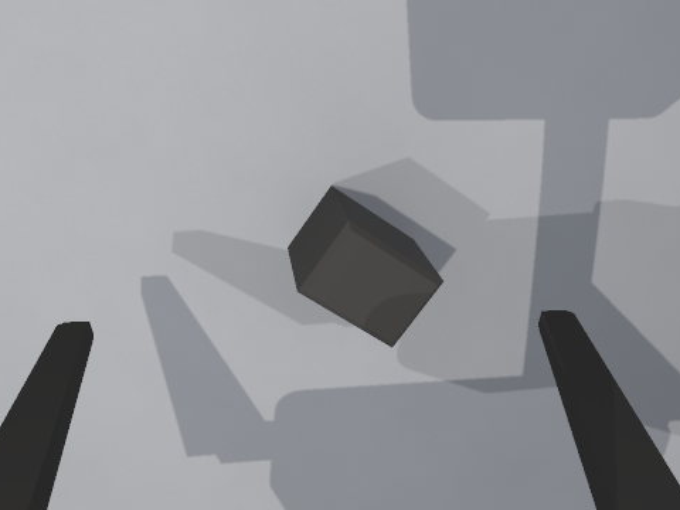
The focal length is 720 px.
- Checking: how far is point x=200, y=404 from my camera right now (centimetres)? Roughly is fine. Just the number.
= 21
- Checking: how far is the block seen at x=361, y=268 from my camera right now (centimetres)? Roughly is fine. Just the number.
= 17
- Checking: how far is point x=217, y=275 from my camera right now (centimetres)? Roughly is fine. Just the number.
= 20
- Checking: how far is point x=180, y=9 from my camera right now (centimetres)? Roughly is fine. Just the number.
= 17
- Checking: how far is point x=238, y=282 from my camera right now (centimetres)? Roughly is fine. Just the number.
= 20
